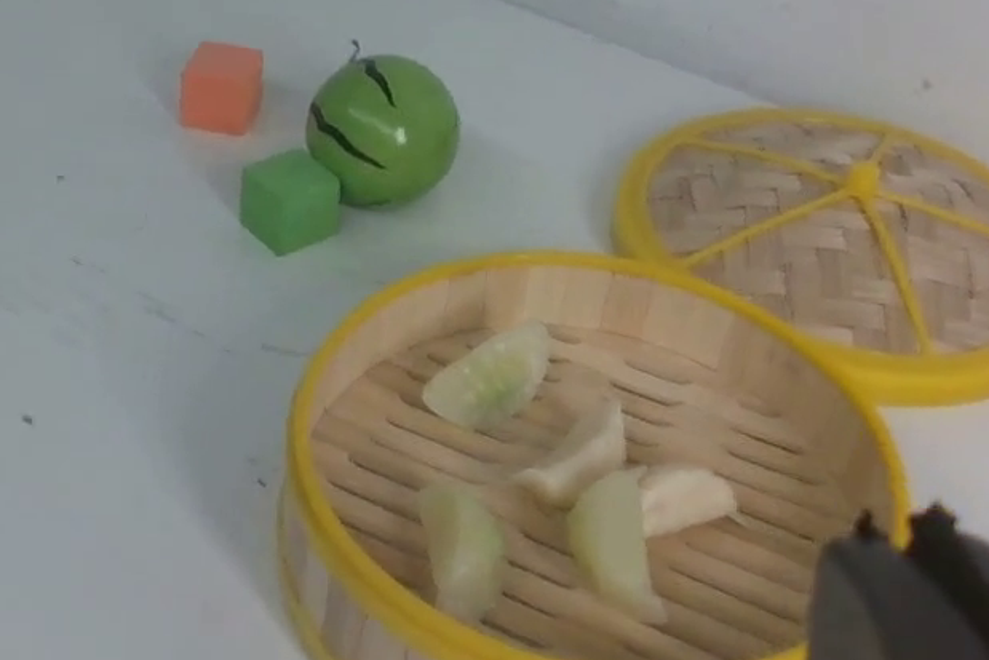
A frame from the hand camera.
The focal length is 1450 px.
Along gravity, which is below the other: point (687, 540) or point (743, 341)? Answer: point (687, 540)
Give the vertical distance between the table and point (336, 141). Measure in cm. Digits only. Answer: 4.8
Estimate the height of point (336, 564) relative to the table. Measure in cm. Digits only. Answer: 6.0
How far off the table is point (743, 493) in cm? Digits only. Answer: 2.9
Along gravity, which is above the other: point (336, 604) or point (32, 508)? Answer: point (336, 604)
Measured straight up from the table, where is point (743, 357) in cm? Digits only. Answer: 4.5
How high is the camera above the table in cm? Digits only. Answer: 42.9
